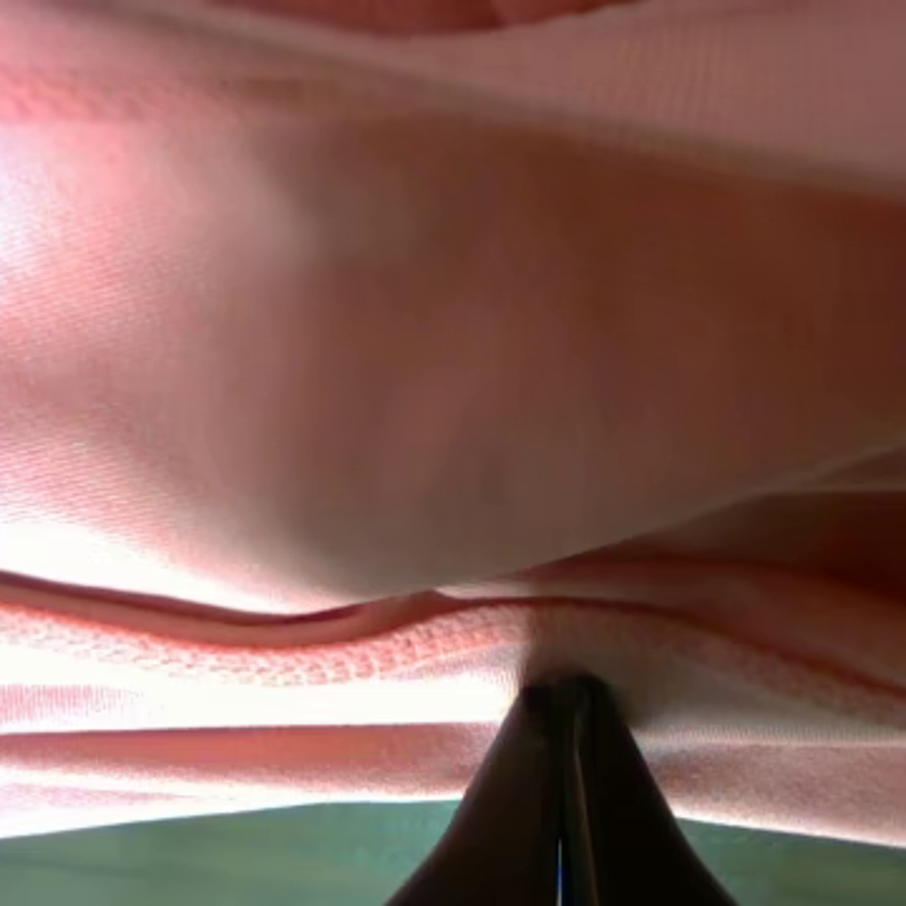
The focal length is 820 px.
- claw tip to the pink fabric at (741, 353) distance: 5.0 cm
